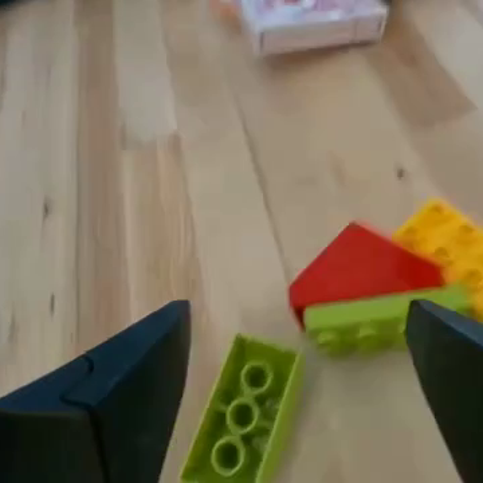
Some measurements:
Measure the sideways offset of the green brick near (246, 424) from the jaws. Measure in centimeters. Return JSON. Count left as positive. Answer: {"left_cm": 1.9}
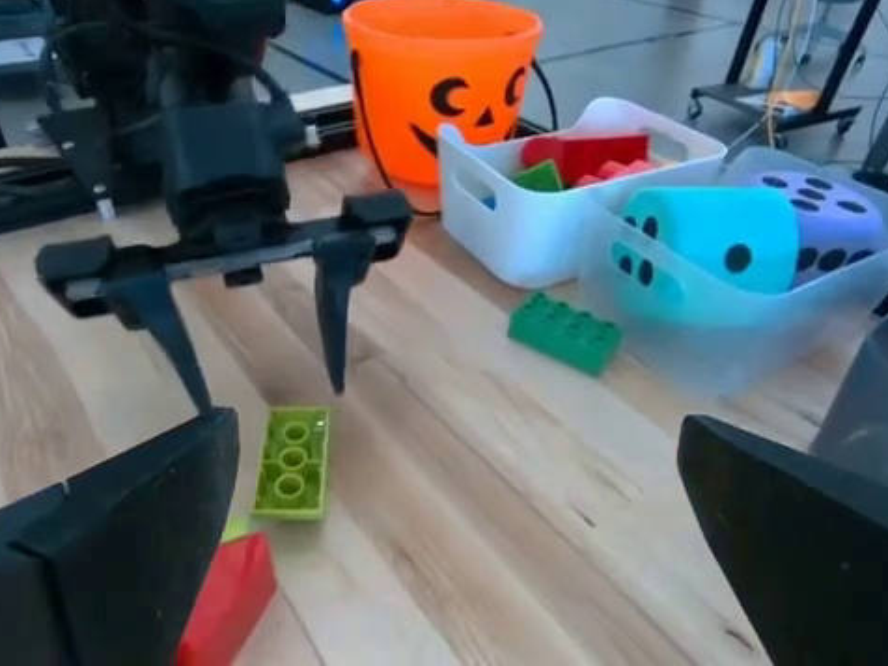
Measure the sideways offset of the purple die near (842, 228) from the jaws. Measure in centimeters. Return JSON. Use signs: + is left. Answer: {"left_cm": -25.3}
